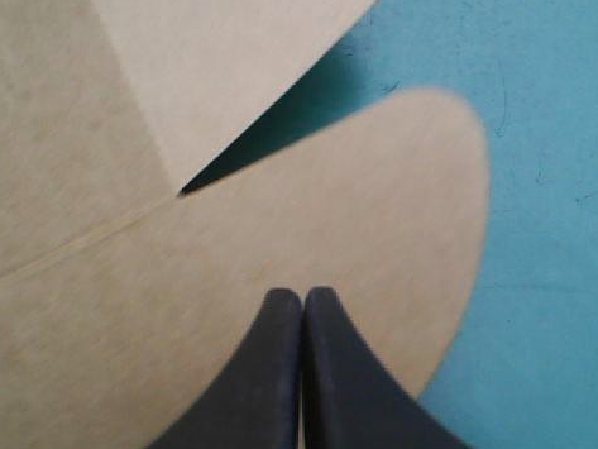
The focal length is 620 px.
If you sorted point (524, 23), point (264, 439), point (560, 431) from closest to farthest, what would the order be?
point (264, 439) → point (560, 431) → point (524, 23)

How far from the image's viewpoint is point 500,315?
229 millimetres

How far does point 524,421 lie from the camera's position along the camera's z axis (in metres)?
0.221

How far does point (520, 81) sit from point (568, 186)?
46 millimetres

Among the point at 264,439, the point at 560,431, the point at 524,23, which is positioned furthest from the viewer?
the point at 524,23

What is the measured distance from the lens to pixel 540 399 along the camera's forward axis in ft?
0.730

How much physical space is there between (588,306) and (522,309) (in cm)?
2.3

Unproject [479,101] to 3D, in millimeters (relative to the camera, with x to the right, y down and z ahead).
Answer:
(72, -49, 248)

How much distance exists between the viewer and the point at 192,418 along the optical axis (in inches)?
3.10

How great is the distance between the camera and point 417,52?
25.4 cm

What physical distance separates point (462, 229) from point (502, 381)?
2.12 inches

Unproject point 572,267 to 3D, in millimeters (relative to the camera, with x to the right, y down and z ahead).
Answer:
(99, 15, 232)

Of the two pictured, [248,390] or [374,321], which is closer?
[248,390]

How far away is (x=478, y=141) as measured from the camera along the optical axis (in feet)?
0.791

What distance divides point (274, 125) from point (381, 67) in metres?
0.050

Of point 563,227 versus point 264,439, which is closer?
point 264,439

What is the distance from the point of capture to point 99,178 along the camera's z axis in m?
0.226

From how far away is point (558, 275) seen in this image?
0.232m

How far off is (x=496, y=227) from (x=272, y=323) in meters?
0.155

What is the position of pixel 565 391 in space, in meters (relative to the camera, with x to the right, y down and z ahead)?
(0.091, 0.057, 0.223)

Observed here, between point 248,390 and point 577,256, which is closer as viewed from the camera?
point 248,390

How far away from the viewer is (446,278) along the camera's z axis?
9.05 inches

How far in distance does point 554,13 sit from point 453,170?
0.085 metres
